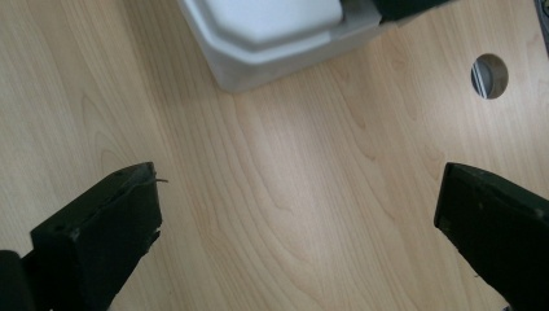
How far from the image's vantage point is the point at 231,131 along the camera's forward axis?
24.8 cm

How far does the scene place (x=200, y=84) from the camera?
24.2 centimetres

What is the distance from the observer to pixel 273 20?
109mm

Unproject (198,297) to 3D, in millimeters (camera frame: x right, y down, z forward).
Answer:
(-65, 123, 244)

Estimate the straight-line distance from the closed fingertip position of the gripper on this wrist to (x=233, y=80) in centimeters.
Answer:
11.2

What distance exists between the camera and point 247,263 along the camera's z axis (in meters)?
0.253

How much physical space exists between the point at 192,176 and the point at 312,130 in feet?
0.383

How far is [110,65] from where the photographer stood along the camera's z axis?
0.747ft

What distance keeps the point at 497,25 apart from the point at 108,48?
1.289 ft

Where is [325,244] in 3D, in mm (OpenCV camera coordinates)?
(50, 84, 268)

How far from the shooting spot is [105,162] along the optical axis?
8.96 inches

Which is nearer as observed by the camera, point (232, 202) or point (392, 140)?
point (232, 202)

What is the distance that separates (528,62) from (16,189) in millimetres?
514

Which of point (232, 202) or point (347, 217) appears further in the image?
point (347, 217)

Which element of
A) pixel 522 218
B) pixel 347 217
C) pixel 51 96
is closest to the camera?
pixel 522 218

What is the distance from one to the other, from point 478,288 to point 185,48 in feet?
1.273

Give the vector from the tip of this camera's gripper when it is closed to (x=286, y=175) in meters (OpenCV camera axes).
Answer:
(0.004, 0.010, 0.147)

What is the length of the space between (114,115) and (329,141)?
188mm

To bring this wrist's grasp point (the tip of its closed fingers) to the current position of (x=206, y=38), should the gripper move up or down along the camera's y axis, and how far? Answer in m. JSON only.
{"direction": "up", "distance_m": 0.058}

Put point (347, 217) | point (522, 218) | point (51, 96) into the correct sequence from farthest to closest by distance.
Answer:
point (347, 217)
point (51, 96)
point (522, 218)

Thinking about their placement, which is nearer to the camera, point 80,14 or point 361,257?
point 80,14

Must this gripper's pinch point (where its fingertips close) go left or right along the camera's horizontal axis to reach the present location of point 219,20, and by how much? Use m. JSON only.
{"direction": "left", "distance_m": 0.030}

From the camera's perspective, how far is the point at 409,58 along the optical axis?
28.4cm

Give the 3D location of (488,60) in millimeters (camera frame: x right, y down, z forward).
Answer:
(237, -106, 306)

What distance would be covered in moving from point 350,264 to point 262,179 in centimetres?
12.2

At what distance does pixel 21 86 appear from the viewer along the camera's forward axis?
215mm

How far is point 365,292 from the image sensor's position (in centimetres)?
27.8
